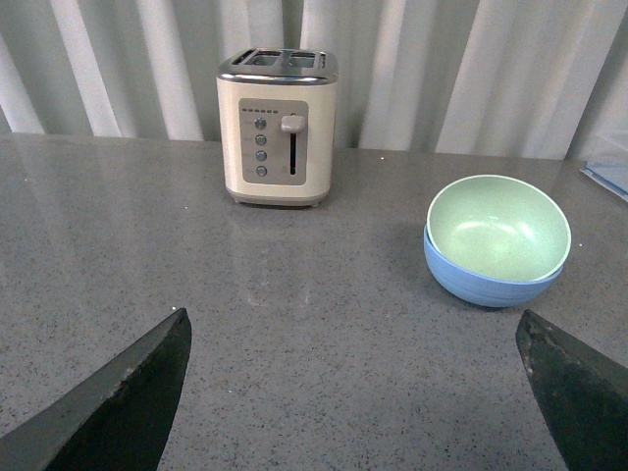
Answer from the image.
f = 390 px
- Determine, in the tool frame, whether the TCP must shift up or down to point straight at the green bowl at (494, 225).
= down
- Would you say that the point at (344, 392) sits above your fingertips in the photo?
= no
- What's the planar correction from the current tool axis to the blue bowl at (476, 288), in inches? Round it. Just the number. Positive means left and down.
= [-5, 6]
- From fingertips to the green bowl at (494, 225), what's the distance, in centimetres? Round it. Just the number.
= 40
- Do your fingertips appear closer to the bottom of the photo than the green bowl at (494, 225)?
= yes
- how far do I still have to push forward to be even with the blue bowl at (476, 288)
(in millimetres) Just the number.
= 208
